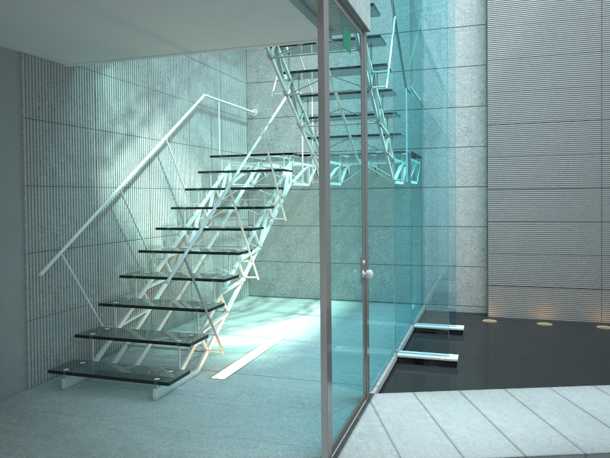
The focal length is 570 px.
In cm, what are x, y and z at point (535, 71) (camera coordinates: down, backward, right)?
(-148, -529, 217)

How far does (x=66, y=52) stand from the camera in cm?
332

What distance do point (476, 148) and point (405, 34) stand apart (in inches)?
80.9

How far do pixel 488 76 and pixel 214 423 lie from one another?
164 inches

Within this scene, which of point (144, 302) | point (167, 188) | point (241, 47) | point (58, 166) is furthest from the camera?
point (167, 188)

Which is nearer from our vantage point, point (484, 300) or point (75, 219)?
point (75, 219)

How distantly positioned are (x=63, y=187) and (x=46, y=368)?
3.76ft

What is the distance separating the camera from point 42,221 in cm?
349

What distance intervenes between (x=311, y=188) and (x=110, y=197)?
269 cm

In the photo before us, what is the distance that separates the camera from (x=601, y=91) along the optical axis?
513 cm

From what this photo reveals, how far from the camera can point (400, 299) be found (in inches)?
161

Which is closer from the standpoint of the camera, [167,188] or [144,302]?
[144,302]

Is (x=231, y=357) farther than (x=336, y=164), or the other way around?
(x=231, y=357)

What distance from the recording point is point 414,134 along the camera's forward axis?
3992mm

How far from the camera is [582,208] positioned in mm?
5233

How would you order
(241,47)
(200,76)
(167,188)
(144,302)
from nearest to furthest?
(241,47) → (144,302) → (167,188) → (200,76)

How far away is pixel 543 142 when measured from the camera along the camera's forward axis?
5.31m

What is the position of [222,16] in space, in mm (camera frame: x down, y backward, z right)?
(-1023, -2691, -397)

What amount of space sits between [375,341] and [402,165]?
4.28 ft

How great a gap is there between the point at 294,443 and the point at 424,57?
2.69 meters

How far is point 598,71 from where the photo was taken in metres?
5.13

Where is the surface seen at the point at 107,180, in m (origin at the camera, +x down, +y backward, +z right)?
(-0.35, -4.08, -1.43)

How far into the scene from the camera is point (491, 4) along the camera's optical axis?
5369 mm
